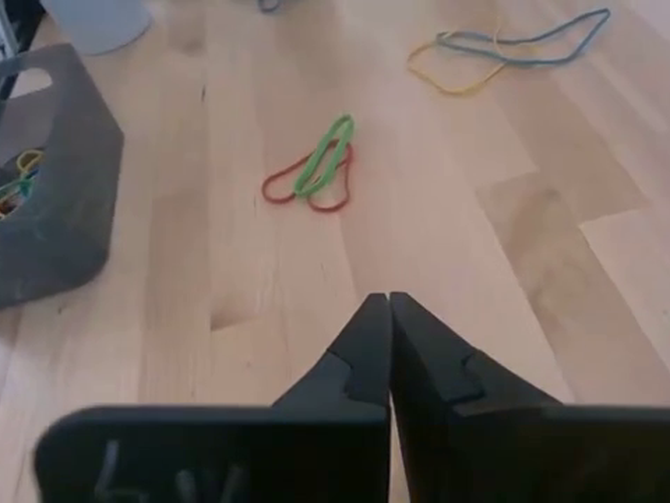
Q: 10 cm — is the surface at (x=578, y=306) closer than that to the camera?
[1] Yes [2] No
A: [2] No
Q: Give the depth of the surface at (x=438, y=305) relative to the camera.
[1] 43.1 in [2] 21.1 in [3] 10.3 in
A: [3] 10.3 in
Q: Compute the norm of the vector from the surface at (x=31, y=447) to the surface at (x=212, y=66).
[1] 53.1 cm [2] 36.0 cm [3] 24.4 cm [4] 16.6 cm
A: [2] 36.0 cm
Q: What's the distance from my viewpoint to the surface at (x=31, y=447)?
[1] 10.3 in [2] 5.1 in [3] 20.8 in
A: [1] 10.3 in
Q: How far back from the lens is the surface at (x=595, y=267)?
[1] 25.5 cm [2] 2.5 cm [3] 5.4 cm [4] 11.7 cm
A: [1] 25.5 cm
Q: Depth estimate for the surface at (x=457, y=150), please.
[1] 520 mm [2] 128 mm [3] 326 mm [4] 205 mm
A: [3] 326 mm
